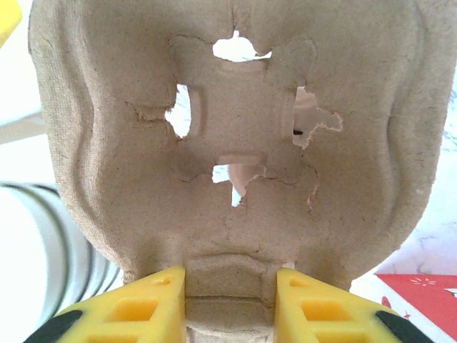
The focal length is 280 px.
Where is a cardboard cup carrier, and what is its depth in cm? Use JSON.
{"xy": [235, 128], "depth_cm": 8.9}
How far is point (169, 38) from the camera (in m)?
0.079
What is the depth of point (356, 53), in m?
0.071
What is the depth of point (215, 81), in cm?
8.4
